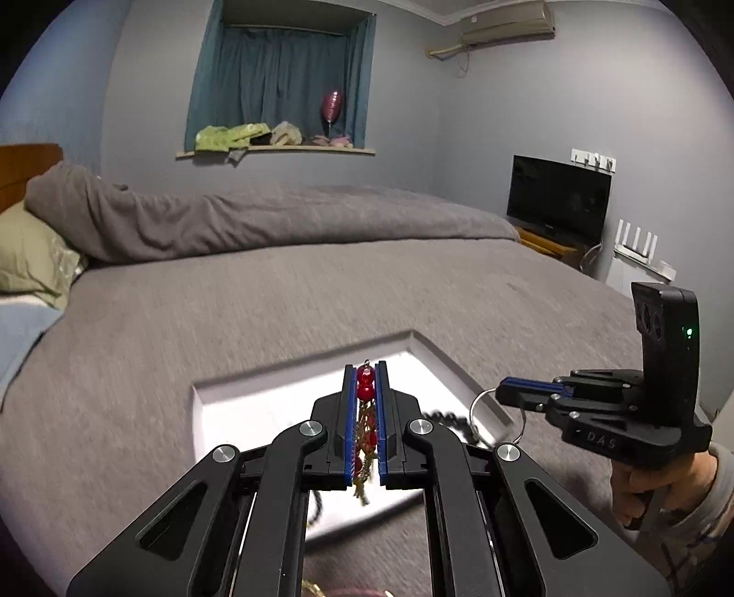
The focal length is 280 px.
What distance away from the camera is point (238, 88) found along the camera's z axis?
184.9 centimetres

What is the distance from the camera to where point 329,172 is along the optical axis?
2131mm

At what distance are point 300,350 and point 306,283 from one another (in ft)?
0.748

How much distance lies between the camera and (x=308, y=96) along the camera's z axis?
2.176m

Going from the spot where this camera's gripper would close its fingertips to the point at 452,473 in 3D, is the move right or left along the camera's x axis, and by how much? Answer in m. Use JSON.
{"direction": "right", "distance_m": 0.021}

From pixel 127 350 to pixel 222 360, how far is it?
182 mm

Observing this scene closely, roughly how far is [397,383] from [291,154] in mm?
2107

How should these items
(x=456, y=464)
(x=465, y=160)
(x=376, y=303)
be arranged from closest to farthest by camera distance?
(x=456, y=464)
(x=376, y=303)
(x=465, y=160)

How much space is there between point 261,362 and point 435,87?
2849 millimetres

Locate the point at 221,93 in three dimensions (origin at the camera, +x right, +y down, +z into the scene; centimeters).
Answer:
(-129.5, -186.0, 174.9)

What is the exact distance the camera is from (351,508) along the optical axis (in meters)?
0.192

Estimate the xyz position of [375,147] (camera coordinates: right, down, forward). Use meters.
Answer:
(0.071, -1.336, 2.176)

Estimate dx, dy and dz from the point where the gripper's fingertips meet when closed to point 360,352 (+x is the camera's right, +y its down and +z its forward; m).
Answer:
(-0.008, 0.026, 0.217)

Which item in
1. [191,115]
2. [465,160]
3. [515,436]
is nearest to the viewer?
[515,436]

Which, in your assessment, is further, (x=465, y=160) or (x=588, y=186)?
(x=465, y=160)

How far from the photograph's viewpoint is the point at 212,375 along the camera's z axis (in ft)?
1.023

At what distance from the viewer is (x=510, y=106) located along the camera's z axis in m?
1.543

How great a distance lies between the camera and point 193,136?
1479mm

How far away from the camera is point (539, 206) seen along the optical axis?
146.7 centimetres

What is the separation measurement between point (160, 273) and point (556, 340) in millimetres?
872

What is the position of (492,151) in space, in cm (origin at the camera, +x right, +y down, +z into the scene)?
(97.7, -118.2, 183.0)

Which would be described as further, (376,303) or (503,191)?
(503,191)

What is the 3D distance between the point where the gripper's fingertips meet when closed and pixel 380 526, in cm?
15.4

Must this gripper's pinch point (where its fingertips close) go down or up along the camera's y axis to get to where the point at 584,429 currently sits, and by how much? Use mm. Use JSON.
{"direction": "down", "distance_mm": 38}

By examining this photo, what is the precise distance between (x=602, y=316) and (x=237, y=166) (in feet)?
7.333

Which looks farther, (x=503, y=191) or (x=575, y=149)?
(x=503, y=191)

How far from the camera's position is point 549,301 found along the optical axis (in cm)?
55.8
